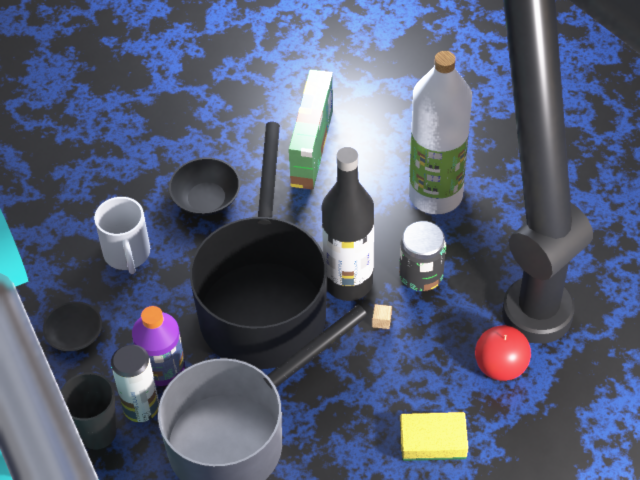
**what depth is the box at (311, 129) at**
7.4 ft

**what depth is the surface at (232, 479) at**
6.4 ft

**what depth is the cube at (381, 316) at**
7.0 ft

